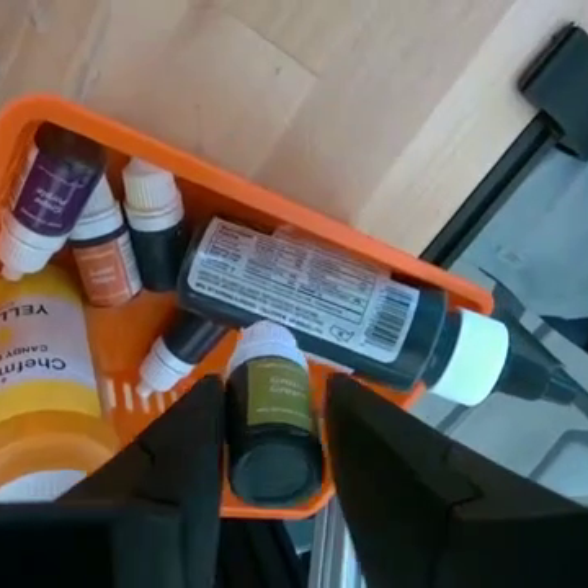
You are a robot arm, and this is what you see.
Operator: Would pushing the small bottle @ (273, 435) to the left, as seen from the camera, move it toward the cap @ (466, 384)?
Robot: no
Operator: Copying the photo's arrangement of the cap @ (466, 384) and the tiny bottle @ (98, 239) onto a shelf, which side would the tiny bottle @ (98, 239) occupy, left or right?
Robot: left
Operator: If you push the tiny bottle @ (98, 239) sideways from its right side, as seen from the camera, does it move away from the gripper or toward the gripper?
Robot: away from the gripper
